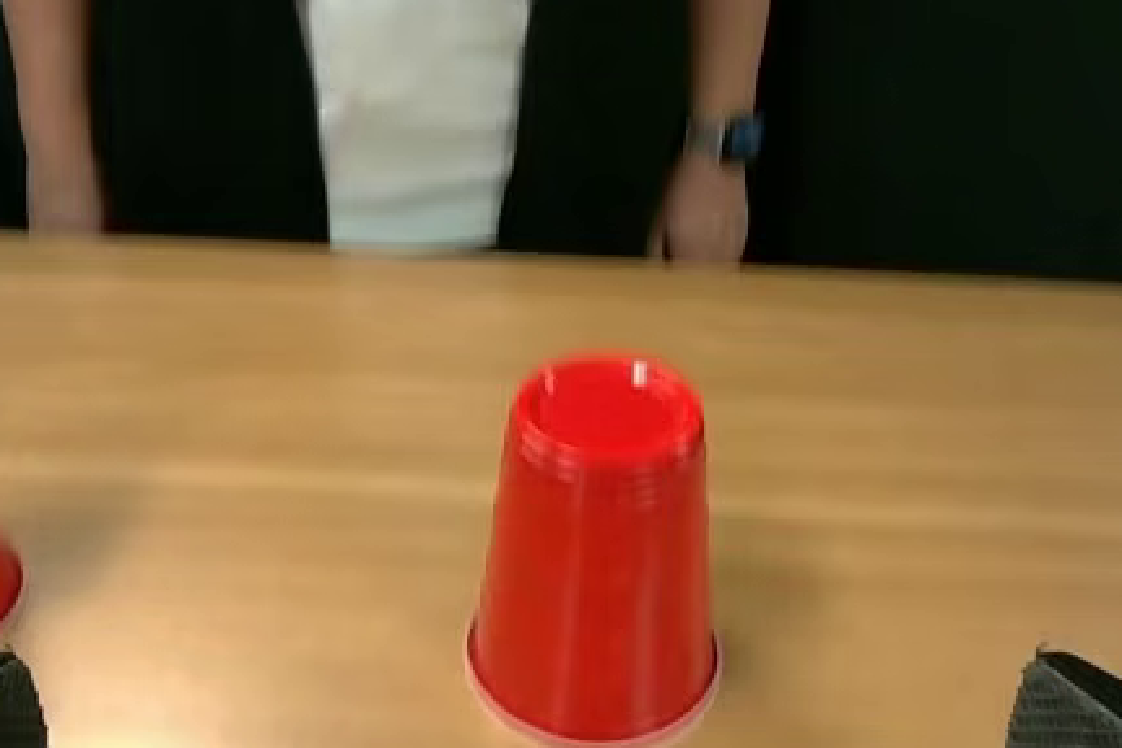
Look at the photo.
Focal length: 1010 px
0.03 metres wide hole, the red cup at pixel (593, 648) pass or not No.
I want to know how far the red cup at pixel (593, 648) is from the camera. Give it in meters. Looks like 0.329 metres.
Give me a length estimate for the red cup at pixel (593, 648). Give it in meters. Around 0.132 metres long.
